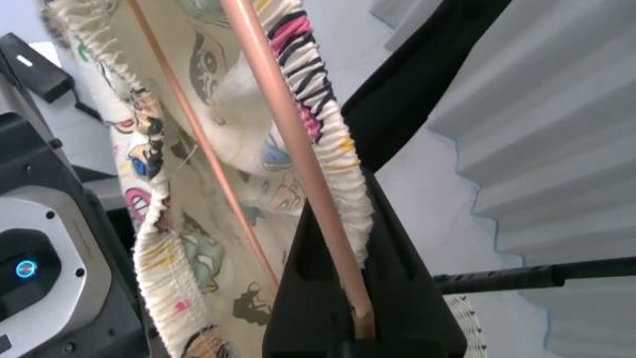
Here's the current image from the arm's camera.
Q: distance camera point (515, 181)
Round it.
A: 129 cm
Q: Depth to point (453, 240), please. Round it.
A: 136 cm
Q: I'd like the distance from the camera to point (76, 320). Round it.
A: 30 cm
